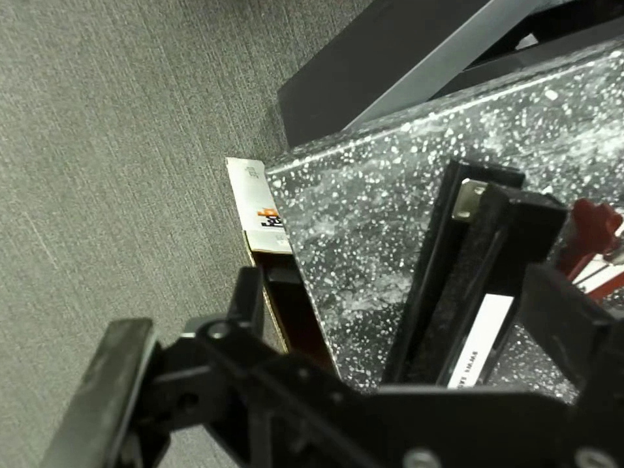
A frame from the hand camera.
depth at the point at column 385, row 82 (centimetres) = 28.3
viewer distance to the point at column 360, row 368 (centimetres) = 27.1
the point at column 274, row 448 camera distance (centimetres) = 10.0
